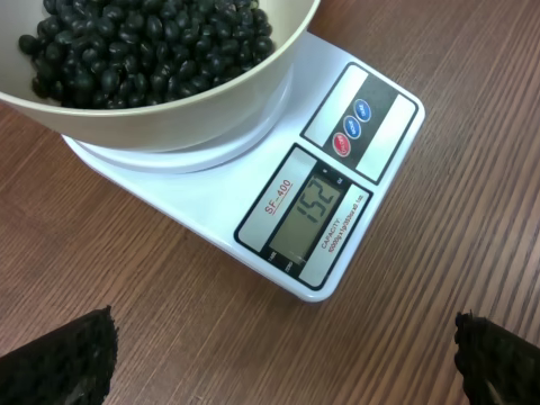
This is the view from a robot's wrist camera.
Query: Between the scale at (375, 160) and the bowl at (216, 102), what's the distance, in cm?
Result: 11.9 centimeters.
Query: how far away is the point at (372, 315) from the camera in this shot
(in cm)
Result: 20.9 centimeters.
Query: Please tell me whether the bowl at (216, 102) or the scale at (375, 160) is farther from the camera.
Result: The scale.
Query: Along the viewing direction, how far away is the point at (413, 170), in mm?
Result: 239 millimeters.
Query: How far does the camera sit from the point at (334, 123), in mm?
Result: 224 millimeters.
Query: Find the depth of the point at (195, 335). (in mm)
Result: 203 millimeters.
